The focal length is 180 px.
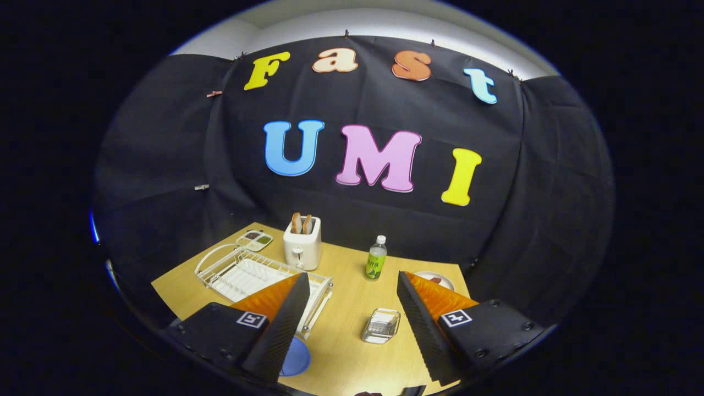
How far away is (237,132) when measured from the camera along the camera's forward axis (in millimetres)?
790

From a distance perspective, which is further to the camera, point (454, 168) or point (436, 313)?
point (454, 168)

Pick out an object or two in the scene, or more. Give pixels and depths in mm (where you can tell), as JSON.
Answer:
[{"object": "wooden table", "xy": [352, 308], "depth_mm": 469}, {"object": "white wire dish rack", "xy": [247, 273]}, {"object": "green-labelled bottle", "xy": [376, 259], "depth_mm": 563}, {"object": "small clear basket", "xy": [380, 325]}, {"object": "white toaster", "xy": [302, 245], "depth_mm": 559}, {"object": "small divided tray", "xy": [254, 239], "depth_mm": 744}]

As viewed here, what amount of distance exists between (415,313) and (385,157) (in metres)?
0.73

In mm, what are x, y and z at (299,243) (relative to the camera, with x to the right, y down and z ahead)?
(-192, 146, 557)

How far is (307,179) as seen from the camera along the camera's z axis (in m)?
0.83

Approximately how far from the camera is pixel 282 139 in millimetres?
777

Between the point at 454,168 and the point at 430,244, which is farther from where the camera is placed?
the point at 430,244

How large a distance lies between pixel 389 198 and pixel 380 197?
0.04 metres

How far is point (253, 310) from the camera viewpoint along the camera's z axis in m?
0.07

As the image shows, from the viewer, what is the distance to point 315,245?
59.8 centimetres

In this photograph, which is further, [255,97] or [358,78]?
[255,97]

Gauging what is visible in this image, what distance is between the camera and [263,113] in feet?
2.42

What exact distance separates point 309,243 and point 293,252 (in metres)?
0.06

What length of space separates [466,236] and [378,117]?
2.606 ft

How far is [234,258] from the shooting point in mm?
570

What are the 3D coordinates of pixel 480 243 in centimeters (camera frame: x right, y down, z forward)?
(68.3, 24.4, 81.8)

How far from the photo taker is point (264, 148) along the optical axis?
80.4cm
